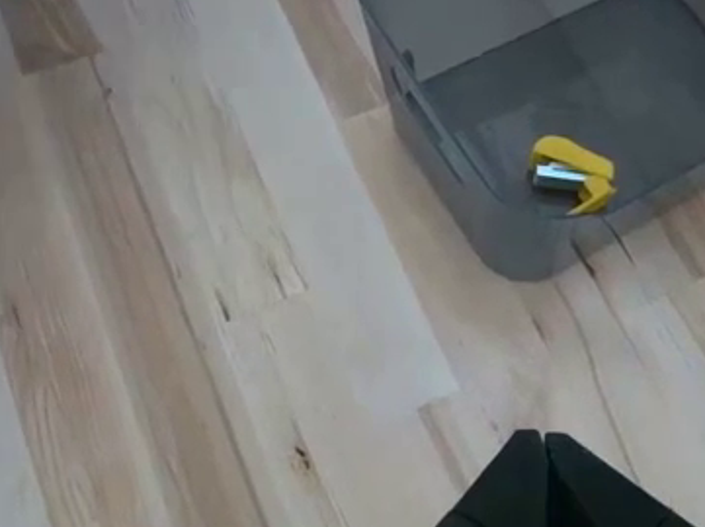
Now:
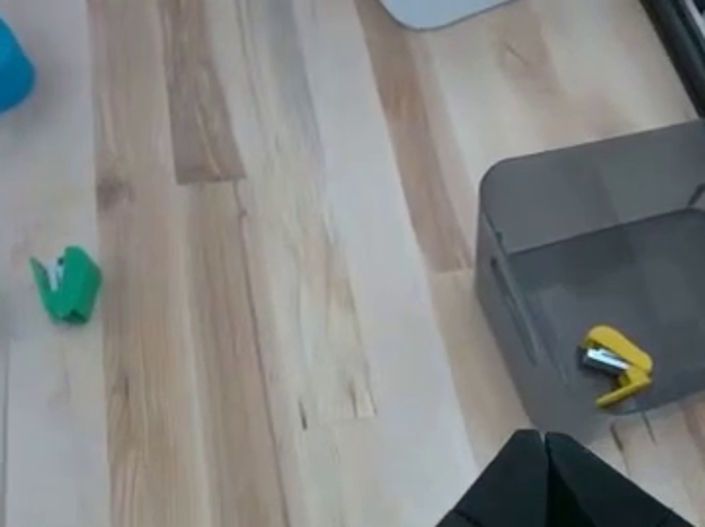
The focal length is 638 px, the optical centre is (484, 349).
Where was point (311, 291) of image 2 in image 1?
[205, 166]
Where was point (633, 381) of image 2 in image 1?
[595, 193]
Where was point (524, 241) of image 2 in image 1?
[441, 61]
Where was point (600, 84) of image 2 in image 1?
out of view
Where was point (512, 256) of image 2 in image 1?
[428, 81]
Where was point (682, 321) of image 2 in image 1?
[645, 116]
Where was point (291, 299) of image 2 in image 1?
[184, 179]
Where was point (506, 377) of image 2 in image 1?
[449, 219]
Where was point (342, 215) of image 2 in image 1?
[224, 71]
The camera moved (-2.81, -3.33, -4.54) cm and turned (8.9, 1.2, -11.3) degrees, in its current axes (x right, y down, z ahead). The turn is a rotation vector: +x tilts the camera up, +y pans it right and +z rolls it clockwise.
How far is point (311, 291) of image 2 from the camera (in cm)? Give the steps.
Match in image 1: (205, 166)
Lens distortion: small
Without the rotation = (205, 166) rotated by (-8.9, -1.2, 11.3) degrees = (231, 218)
Disparity in x = 231 - 311 = -80 px
Pixels from centre = 231 - 484 = -253 px
Depth = (focal length · move right - pixels from centre · move ahead) / disparity = (638 · (-2.81) - (-253) · (-4.54)) / (-80) = (-1792.78 - 1148.62) / (-80) = -2941.4 / (-80) = 36.8 cm
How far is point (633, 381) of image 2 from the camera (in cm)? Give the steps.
Match in image 1: (595, 193)
Lens distortion: small
Without the rotation = (595, 193) rotated by (-8.9, -1.2, 11.3) degrees = (597, 317)
Disparity in y = 317 - 381 = -64 px
Pixels from centre = 317 - 349 = -32 px
Depth = (focal length · move down - pixels from centre · move ahead) / disparity = (638 · (-3.33) - (-32) · (-4.54)) / (-64) = (-2124.54 - 145.28) / (-64) = -2269.82 / (-64) = 35.5 cm
